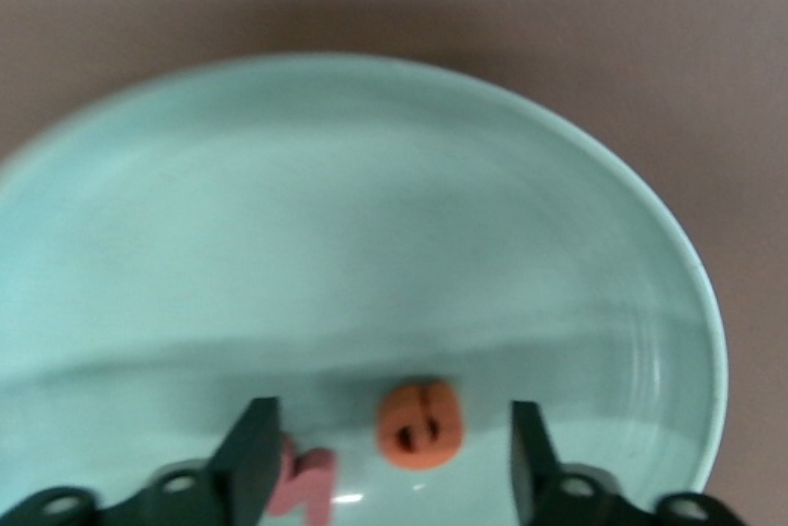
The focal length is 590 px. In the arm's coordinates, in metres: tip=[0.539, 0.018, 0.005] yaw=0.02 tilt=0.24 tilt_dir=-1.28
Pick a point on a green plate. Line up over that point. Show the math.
Green plate: at (317, 231)
Where the gripper would land: (398, 425)
Offset right in the image: about -0.018 m
Offset up in the image: about 0.056 m
Image right, in the arm's axes = (cos(yaw), sin(yaw)) = (cos(0.02), sin(0.02)) = (1.000, 0.020)
Image up, in the arm's axes = (-sin(yaw), cos(yaw)) = (-0.020, 1.000)
Move = offset right * image right + offset up * image up = -0.018 * (1.000, 0.020) + 0.056 * (-0.020, 1.000) = (-0.019, 0.056) m
Target = tip + move = (0.539, 0.018) + (-0.019, 0.056) = (0.520, 0.074) m
Distance to move = sqrt((-0.019)^2 + 0.056^2) = 0.059 m
Lined up before the move (within 0.02 m)? 0.059 >= 0.02, so no
